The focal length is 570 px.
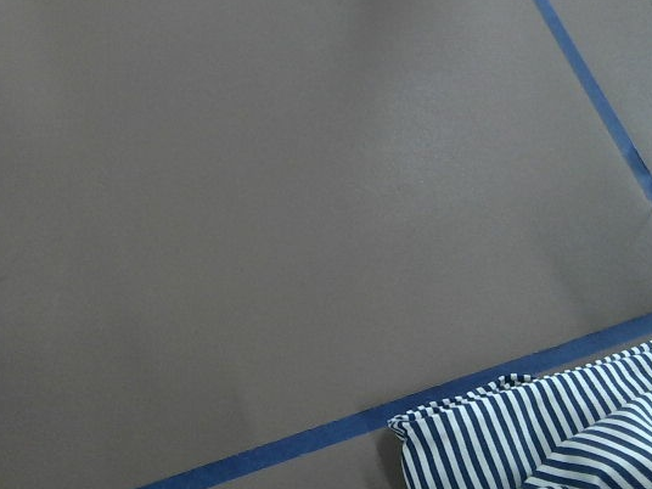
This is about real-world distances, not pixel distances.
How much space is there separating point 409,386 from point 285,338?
6.5 cm

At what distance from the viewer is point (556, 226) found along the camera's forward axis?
310 mm

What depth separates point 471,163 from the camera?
0.320m

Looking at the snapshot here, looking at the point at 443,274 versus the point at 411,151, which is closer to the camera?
the point at 443,274

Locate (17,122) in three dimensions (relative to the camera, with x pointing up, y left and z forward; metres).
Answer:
(0.068, 0.172, 0.311)

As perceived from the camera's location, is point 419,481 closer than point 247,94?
Yes

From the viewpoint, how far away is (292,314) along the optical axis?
285 millimetres

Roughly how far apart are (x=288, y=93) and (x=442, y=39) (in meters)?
0.102

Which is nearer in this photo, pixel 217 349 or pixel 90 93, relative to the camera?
pixel 217 349

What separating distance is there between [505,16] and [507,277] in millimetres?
172

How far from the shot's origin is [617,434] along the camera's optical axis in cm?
25.9

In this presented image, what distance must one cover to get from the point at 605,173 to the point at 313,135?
16.7 centimetres

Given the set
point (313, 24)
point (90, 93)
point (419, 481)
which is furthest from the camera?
point (313, 24)

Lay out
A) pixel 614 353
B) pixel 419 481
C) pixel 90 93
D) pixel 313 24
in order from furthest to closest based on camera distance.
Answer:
pixel 313 24 > pixel 90 93 > pixel 614 353 > pixel 419 481

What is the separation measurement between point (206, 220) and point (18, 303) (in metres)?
0.100

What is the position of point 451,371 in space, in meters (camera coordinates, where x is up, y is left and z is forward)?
(-0.063, -0.062, 0.281)

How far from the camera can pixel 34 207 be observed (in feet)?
0.968

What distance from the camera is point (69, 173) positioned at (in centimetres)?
30.3

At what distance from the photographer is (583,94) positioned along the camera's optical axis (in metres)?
0.341

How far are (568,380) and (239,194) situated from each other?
0.630ft

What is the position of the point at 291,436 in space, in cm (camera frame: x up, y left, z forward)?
(-9.0, 1.6, 26.6)

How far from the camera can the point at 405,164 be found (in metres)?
0.317

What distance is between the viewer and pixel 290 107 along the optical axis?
0.325 metres
